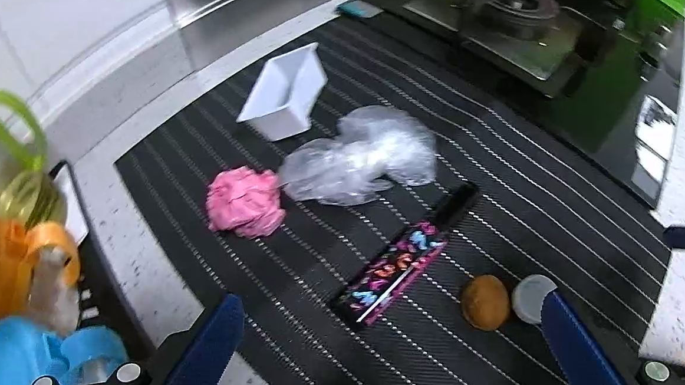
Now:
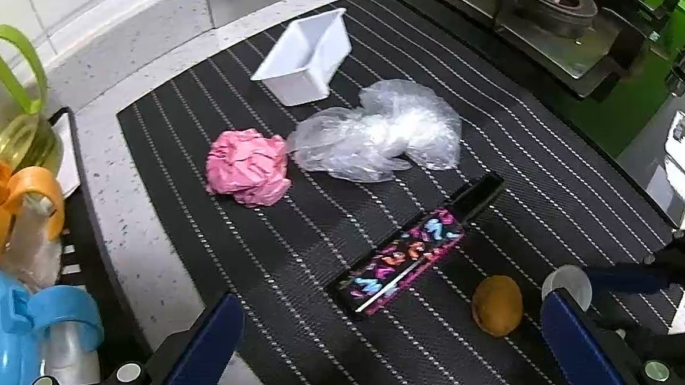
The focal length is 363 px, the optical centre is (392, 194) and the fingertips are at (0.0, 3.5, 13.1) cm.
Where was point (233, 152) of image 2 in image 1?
[230, 191]
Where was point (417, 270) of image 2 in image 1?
[407, 279]
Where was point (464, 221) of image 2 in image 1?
[445, 229]
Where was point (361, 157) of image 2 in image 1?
[346, 183]
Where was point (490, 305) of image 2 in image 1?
[478, 303]
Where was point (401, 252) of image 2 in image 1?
[391, 264]
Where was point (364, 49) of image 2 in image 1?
[338, 78]
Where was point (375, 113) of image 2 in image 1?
[354, 141]
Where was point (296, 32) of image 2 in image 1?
[274, 70]
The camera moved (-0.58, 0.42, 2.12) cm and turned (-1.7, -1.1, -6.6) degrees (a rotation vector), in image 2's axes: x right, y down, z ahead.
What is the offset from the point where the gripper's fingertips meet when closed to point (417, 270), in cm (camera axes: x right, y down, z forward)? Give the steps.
Match in image 1: (407, 279)
Lens distortion: small
Corrected for the turn = (407, 279) rotated by (1.7, 1.1, 6.6) degrees = (405, 269)
Shift in x = 405 - 417 = -12 px
Pixels from centre = 405 - 392 = 13 px
Depth = (focal length · move right - pixels from centre · move ahead) / shift = (363 · (-0.58) - 13 · 2.12) / (-12) = (-210.54 - 27.56) / (-12) = -238.1 / (-12) = 19.8 cm
Right of the camera = (x - centre x) · depth / focal length = (417 - 392) · 19.8 / 363 = 1.4 cm
Down from the camera = (y - centre y) · depth / focal length = (270 - 194) · 19.8 / 363 = 4.1 cm
From the fingertips = (right, down, depth) - fingertips = (1.4, 4.1, 19.8) - (0.0, 3.5, 13.1) = (1.4, 0.6, 6.7) cm
If I closed now, would that point be between the fingertips? no
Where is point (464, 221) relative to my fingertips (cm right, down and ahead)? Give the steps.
Match in image 1: (445, 229)
Lens distortion: small
Corrected for the turn = (445, 229) rotated by (1.7, 1.1, 6.6) degrees = (448, 225)
Shift in x = 448 - 464 = -16 px
Pixels from centre = 448 - 392 = 56 px
Depth = (focal length · move right - pixels from centre · move ahead) / shift = (363 · (-0.58) - 56 · 2.12) / (-16) = (-210.54 - 118.72) / (-16) = -329.26 / (-16) = 20.6 cm
Right of the camera = (x - centre x) · depth / focal length = (464 - 392) · 20.6 / 363 = 4.1 cm
Down from the camera = (y - centre y) · depth / focal length = (221 - 194) · 20.6 / 363 = 1.5 cm
From the fingertips = (right, down, depth) - fingertips = (4.1, 1.5, 20.6) - (0.0, 3.5, 13.1) = (4.1, -2.0, 7.5) cm
If I closed now, would that point be between the fingertips? no
